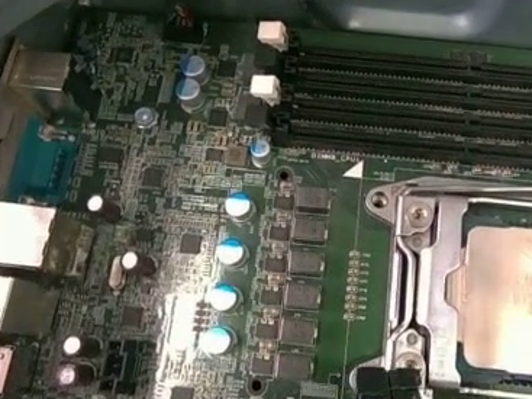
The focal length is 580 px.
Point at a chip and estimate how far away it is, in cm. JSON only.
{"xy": [297, 332], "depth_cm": 17.1}
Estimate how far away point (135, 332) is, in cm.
17.4
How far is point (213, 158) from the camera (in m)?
0.19
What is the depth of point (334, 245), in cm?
18.4
